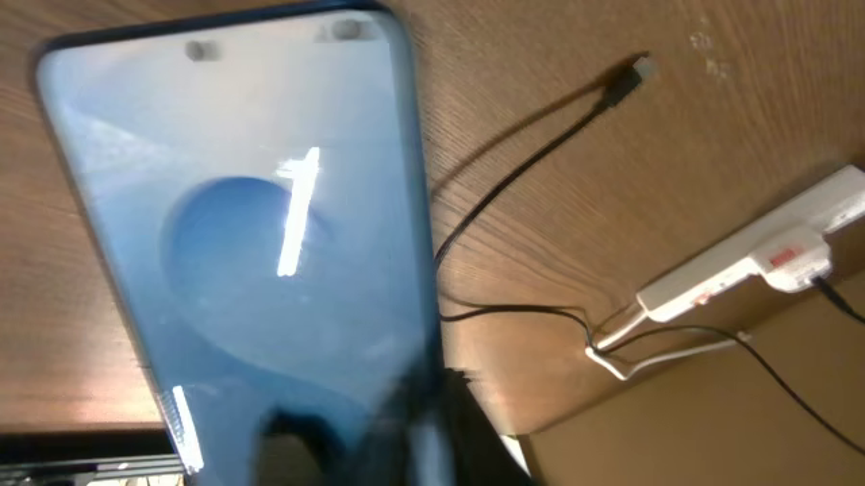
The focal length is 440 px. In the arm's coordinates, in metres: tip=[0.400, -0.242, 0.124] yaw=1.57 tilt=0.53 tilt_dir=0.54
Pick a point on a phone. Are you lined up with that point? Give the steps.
Phone: pixel (233, 119)
Spot straight below the gripper: (343, 102)
Error right in the image ≈ -0.040 m
Error up in the image ≈ -0.001 m
Image right, in the arm's axes = (cos(yaw), sin(yaw)) = (cos(1.57), sin(1.57)) = (0.001, 1.000)
Image up, in the arm's axes = (-sin(yaw), cos(yaw)) = (-1.000, 0.001)
Move = error right · image right + error up · image up = -0.040 · (0.001, 1.000) + (-0.001) · (-1.000, 0.001) = (0.001, -0.040) m
Target = tip + move = (0.400, -0.242) + (0.001, -0.040) = (0.401, -0.282) m
Length of the move = √(0.001² + (-0.040)²) = 0.040 m
Lined up (within 0.02 m)? 0.040 ≥ 0.02, so no
